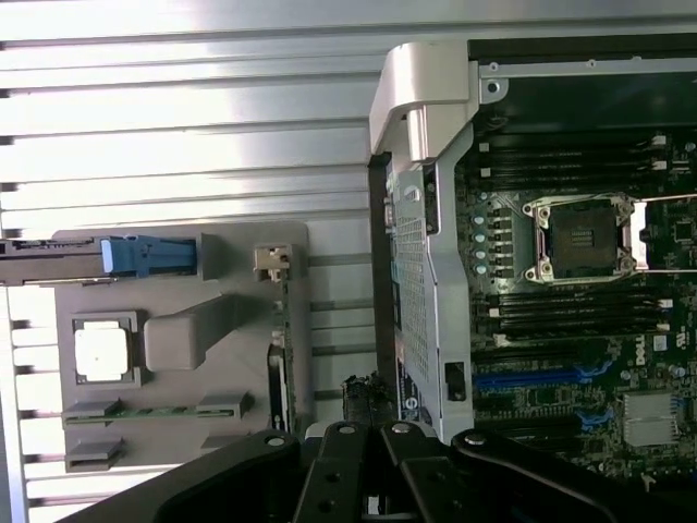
Assess if pixel x=196, y=175 is at a larger distance from the camera than pixel x=394, y=436. Answer yes or no. -> yes
Depth-wise, which is further back, pixel x=455, y=270 or pixel x=260, y=194? -> Pixel x=260, y=194 is farther.
Depth difference? pixel x=540, y=251 vs. pixel x=393, y=72. -> Roughly 14.6 centimeters farther from the camera.
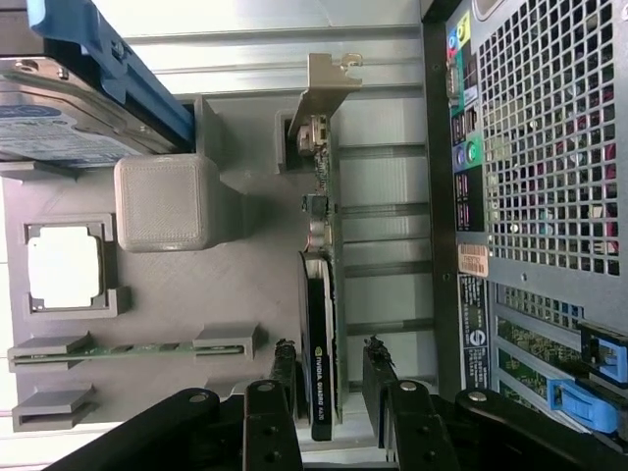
Assess if pixel x=409, y=72 is at a larger distance from the camera than pixel x=326, y=159. Answer yes or no. -> yes
Depth-wise, which is further back, pixel x=220, y=39 or pixel x=130, y=116? -> Pixel x=220, y=39 is farther.
